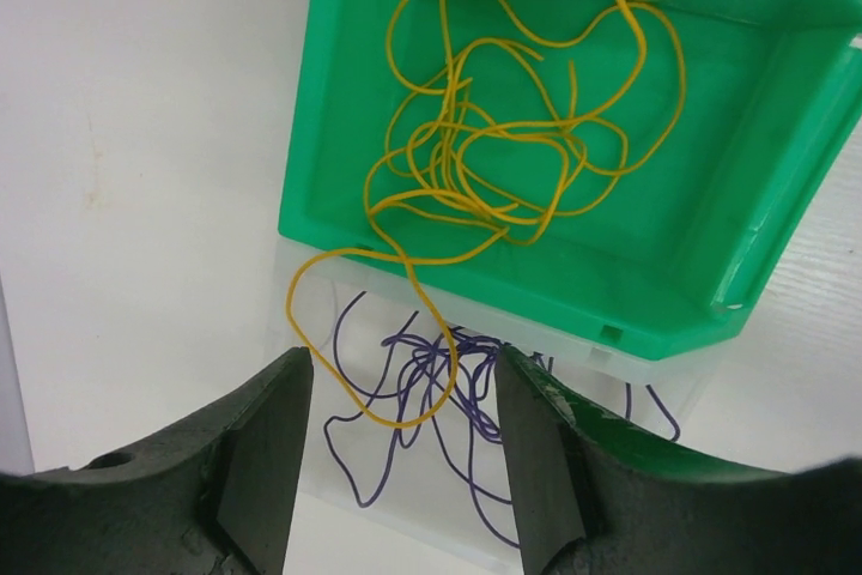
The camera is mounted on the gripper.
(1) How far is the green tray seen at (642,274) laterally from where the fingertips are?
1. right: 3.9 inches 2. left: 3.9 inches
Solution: 1
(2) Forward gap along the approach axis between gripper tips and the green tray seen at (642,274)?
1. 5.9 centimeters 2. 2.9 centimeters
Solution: 1
